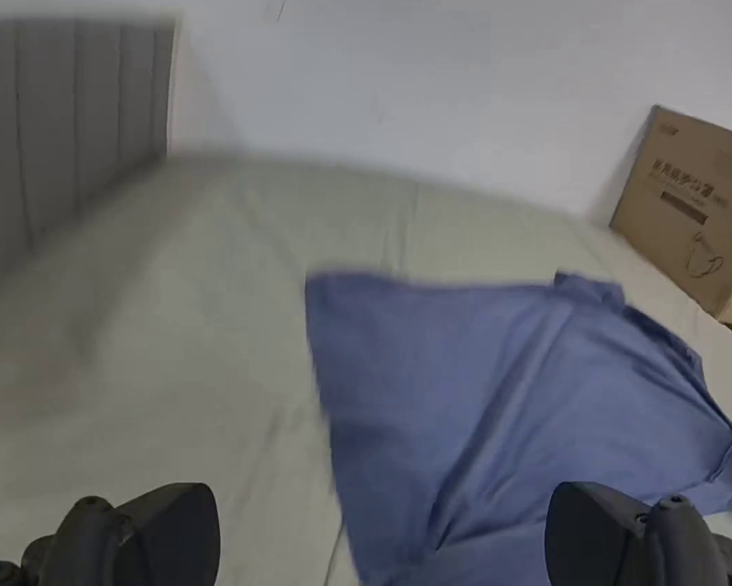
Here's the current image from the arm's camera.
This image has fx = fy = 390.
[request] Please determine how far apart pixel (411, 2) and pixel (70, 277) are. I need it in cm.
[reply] ~102.0 cm
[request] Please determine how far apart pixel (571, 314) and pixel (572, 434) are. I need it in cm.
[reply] ~26.6 cm
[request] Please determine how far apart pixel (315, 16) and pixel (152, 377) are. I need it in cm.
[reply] ~99.8 cm
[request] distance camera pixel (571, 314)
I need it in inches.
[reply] ~22.7 in
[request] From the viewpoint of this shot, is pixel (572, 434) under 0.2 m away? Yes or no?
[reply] No
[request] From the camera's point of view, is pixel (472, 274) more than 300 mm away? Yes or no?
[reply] Yes
